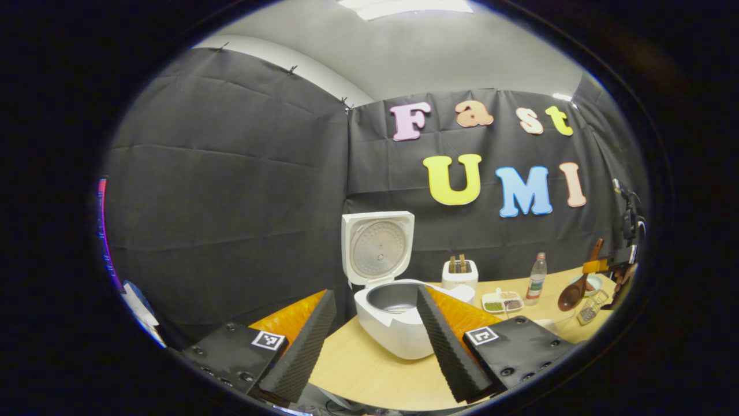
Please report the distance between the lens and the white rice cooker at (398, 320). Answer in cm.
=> 31.6
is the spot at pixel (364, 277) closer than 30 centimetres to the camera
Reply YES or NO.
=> NO
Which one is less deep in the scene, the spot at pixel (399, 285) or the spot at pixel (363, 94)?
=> spot at pixel (399, 285)
